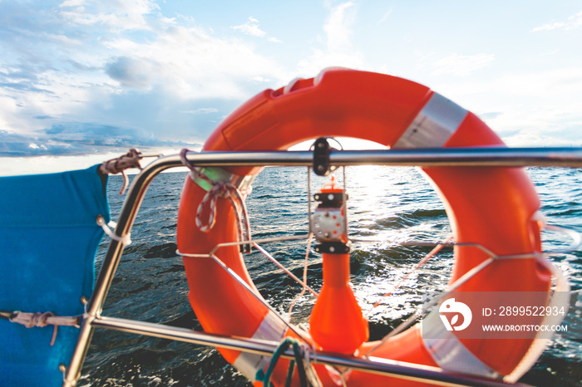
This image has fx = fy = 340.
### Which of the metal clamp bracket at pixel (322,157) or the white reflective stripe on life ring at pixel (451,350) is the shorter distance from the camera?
metal clamp bracket

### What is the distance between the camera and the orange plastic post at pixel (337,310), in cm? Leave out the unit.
62.2

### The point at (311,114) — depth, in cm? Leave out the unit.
61.1

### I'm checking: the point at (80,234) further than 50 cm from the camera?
Yes

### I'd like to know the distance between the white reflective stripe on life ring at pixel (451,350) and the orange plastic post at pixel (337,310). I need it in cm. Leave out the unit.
20.3

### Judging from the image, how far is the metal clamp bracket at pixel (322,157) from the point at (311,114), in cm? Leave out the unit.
14.4

